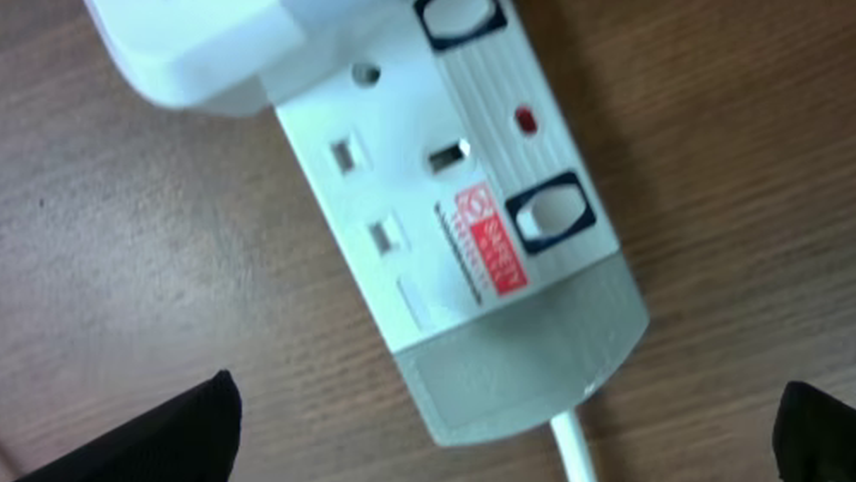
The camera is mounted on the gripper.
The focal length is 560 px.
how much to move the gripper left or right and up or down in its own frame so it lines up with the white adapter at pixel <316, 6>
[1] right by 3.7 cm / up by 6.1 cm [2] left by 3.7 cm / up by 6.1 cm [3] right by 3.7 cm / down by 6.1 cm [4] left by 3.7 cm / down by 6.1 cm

2

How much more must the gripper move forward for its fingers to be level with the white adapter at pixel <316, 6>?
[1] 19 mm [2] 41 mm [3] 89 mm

2

